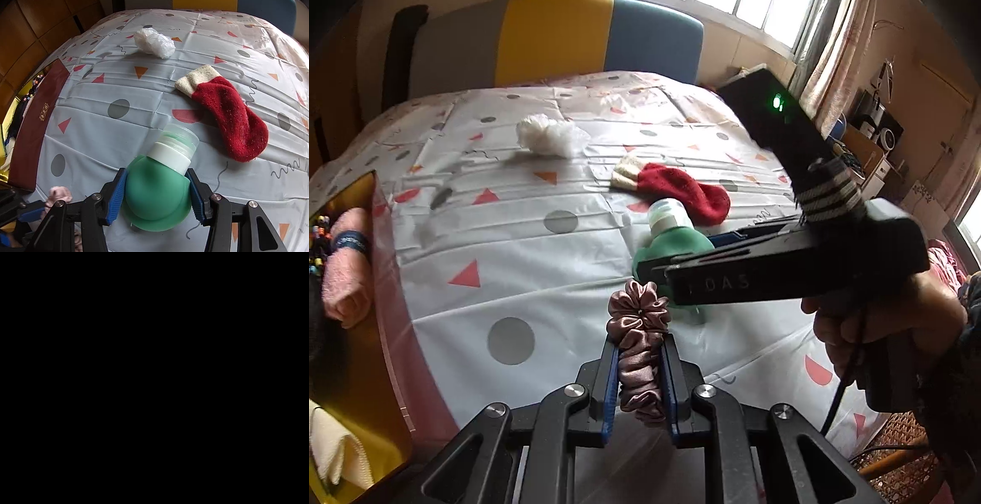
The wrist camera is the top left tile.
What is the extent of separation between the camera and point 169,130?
0.110 m

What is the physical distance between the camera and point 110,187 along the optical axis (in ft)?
0.270

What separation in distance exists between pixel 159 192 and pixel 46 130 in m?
0.220

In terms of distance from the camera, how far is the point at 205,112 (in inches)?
5.80

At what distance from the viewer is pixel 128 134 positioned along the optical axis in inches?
5.80

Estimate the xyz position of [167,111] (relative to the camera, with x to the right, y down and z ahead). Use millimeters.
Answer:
(15, -18, 155)

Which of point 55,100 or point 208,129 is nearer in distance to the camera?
point 208,129

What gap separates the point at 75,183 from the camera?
12.4cm

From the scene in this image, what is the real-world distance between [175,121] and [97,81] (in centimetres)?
15.5

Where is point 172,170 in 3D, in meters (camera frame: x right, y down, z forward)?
(0.013, 0.032, 0.090)

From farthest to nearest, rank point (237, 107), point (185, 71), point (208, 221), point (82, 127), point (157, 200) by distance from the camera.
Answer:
point (185, 71)
point (82, 127)
point (237, 107)
point (157, 200)
point (208, 221)

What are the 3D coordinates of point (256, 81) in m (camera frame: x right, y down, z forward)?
(0.169, -0.080, 0.161)

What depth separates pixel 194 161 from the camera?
0.123m

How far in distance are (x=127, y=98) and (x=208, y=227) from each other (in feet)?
0.586

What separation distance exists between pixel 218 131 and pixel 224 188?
0.062 metres

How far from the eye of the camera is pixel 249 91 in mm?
154

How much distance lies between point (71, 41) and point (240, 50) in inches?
29.93

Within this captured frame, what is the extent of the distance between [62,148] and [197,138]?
0.571ft

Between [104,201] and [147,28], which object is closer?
[104,201]

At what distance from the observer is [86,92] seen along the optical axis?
0.196 meters

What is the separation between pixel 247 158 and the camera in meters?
0.102

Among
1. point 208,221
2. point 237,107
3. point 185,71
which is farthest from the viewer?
point 185,71

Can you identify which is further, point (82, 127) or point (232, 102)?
point (82, 127)
